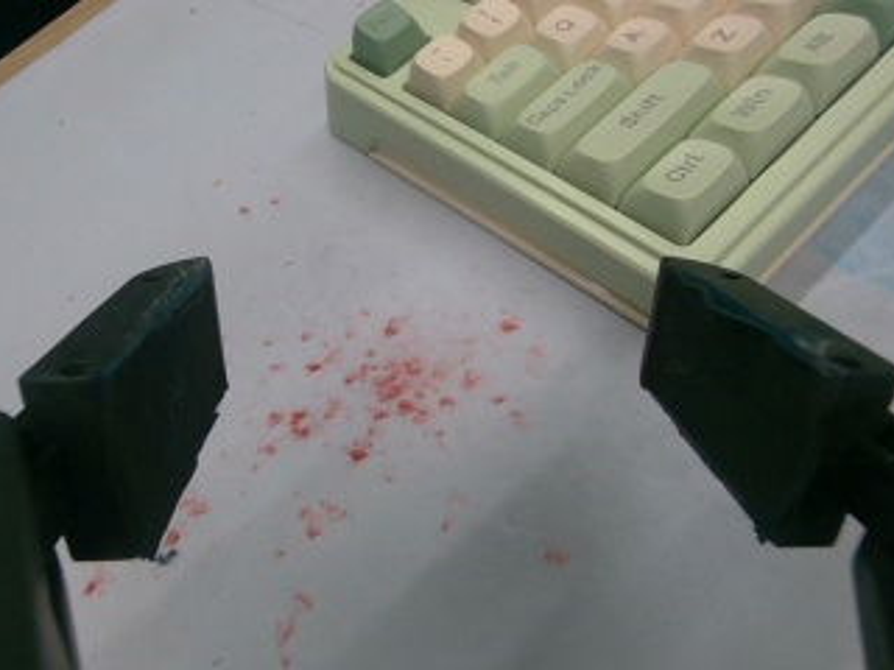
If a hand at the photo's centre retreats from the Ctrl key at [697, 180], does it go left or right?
left
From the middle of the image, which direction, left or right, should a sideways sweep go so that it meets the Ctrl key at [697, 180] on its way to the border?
right
